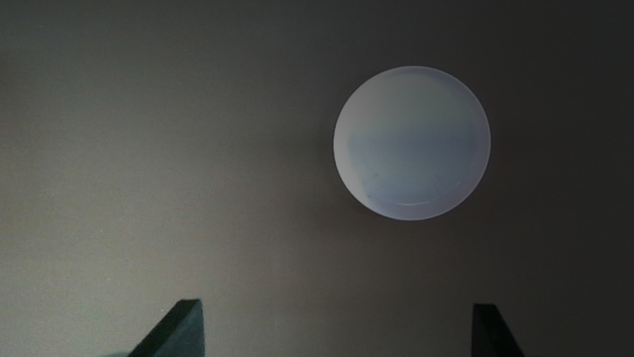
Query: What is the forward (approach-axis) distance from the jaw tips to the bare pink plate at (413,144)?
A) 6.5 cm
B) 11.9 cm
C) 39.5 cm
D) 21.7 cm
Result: C
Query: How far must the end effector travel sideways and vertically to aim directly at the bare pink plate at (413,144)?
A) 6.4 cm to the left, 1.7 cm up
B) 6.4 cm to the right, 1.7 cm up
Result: B
